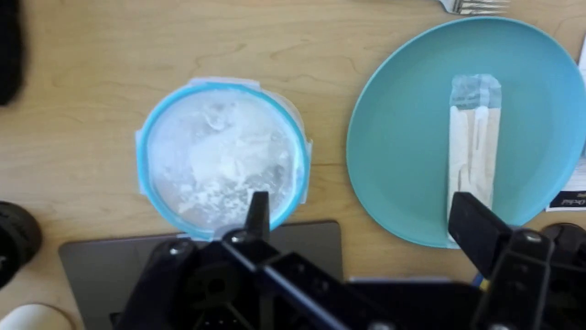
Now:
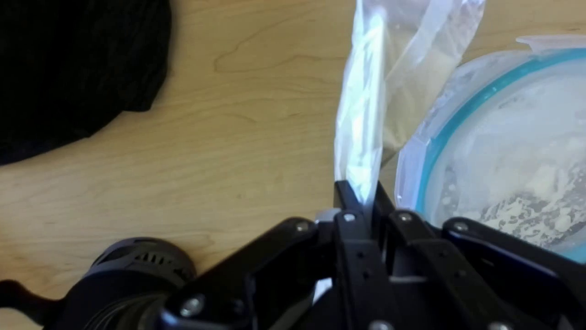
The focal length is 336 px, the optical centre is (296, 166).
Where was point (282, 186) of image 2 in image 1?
[103, 171]
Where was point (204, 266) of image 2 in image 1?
[50, 232]
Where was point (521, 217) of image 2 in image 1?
[221, 192]
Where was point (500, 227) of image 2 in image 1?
[208, 199]
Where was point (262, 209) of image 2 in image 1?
[90, 188]
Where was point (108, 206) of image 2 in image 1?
out of view
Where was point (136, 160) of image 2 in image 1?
[1, 141]
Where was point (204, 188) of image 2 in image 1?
[48, 167]
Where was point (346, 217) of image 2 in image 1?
on the gripper
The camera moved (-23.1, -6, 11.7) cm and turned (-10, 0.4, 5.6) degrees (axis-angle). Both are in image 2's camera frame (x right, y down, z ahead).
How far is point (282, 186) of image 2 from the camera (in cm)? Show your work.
In image 1: (103, 171)
Lens distortion: small
With the camera's turn undone = (103, 171) rotated by (10, -0.4, -5.6) degrees = (97, 131)
Parallax in x = 97 - 282 = -185 px
Pixels from centre = 97 - 296 = -199 px
Depth = (focal length * move right - pixels from centre * move ahead) / parallax = (336 * (-23.1) - (-199) * 11.7) / (-185) = (-7761.6 - (-2328.3)) / (-185) = -5433.3 / (-185) = 29.4 cm
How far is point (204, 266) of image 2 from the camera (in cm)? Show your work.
In image 1: (50, 232)
Lens distortion: small
With the camera's turn undone = (50, 232) rotated by (10, -0.4, -5.6) degrees = (57, 196)
Parallax in x = 57 - 204 = -147 px
Pixels from centre = 57 - 296 = -239 px
Depth = (focal length * move right - pixels from centre * move ahead) / parallax = (336 * (-23.1) - (-239) * 11.7) / (-147) = (-7761.6 - (-2796.3)) / (-147) = -4965.3 / (-147) = 33.8 cm
